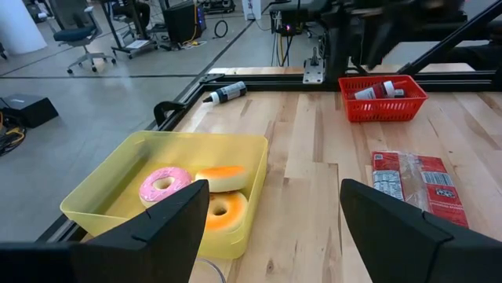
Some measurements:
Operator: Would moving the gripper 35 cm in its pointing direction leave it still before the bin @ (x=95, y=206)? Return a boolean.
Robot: false
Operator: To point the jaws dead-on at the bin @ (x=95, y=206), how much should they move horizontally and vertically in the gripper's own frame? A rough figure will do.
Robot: Go 0.25 m left and 0.16 m down.
